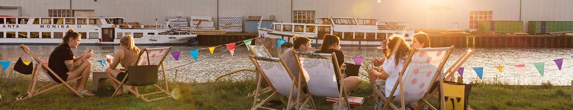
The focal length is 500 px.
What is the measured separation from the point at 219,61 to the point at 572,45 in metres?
28.8

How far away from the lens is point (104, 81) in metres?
6.90

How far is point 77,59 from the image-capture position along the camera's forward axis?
6.59 m

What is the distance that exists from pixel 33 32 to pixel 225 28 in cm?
1360

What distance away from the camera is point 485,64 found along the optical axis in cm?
1938

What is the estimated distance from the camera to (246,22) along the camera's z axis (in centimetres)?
3806

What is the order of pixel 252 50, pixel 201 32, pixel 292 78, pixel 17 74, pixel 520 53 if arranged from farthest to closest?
pixel 201 32 → pixel 520 53 → pixel 17 74 → pixel 252 50 → pixel 292 78

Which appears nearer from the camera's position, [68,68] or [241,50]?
[68,68]

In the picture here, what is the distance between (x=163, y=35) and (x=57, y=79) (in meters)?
28.5

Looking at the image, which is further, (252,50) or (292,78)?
(252,50)

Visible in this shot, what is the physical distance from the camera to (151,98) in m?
6.51

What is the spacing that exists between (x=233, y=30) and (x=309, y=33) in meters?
7.43

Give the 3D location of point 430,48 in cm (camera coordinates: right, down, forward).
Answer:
(133, -6, 460)

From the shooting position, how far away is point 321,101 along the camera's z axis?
6.16m

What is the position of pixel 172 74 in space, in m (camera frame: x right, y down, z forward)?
(-3.09, 0.53, 13.43)

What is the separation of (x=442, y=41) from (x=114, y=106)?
32100 mm

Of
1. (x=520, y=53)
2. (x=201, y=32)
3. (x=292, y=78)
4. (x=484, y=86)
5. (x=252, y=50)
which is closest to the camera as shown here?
(x=292, y=78)

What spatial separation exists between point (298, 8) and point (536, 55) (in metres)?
17.7

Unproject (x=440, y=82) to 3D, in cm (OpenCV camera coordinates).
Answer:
(149, 26, 480)

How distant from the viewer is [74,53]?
26703 millimetres

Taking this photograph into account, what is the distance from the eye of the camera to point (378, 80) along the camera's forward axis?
5234 millimetres

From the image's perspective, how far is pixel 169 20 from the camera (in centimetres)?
3822
